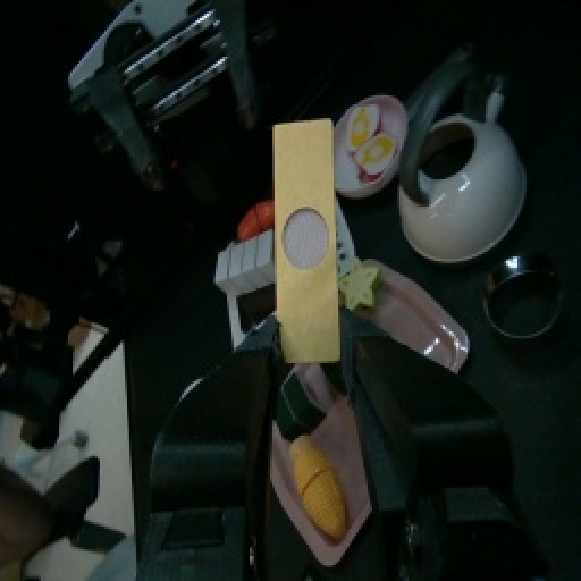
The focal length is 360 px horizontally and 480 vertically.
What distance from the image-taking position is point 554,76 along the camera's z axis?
37.3cm

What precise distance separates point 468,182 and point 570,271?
0.103m

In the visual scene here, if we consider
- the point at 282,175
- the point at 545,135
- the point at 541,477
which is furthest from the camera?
the point at 545,135

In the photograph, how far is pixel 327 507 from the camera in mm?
328

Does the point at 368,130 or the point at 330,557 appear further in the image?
the point at 368,130

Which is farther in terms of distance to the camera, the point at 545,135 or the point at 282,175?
the point at 545,135

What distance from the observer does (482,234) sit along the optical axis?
332 millimetres

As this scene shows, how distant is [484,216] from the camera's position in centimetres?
32.6

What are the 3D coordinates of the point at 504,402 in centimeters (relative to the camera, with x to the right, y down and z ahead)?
(18.2, 7.1, 30.0)

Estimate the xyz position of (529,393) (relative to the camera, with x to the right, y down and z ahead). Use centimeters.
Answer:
(19.9, 6.3, 29.2)

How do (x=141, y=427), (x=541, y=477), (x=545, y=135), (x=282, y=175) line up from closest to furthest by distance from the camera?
1. (x=282, y=175)
2. (x=541, y=477)
3. (x=545, y=135)
4. (x=141, y=427)

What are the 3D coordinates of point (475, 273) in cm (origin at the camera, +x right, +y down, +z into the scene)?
(18.3, -1.3, 34.9)

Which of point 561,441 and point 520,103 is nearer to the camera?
point 561,441

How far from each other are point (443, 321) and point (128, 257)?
530 mm

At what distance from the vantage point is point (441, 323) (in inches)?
13.58

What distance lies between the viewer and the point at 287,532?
1.207ft

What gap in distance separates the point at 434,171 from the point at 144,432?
1.516 ft

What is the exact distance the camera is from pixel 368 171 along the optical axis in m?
0.408

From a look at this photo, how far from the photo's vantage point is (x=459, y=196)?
325 mm

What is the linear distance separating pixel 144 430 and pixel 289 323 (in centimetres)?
46.1

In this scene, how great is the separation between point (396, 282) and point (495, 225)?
0.101 m

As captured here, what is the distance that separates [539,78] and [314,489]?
401 millimetres

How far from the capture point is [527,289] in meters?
0.314
